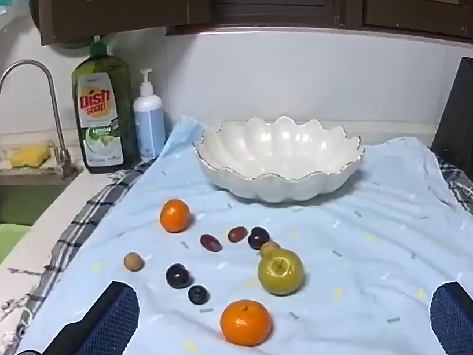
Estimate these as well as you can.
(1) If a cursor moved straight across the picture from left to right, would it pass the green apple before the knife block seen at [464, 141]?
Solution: yes
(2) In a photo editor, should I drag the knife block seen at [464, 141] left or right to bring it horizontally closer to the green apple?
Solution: left
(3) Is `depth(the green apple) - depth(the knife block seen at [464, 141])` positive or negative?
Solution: negative
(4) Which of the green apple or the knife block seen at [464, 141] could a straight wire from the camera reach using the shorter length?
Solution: the green apple
